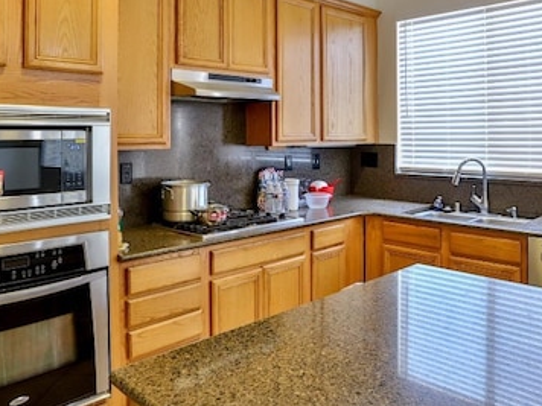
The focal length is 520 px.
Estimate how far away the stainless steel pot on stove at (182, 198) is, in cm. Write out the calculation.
Endpoints: (161, 201), (209, 201)
Real size ≈ 27.5 cm
Size in pixels = 209 - 161 = 48 px
Distance = focal length · real size / size in pixels = 520 · 27.5 / 48 = 297.9 cm
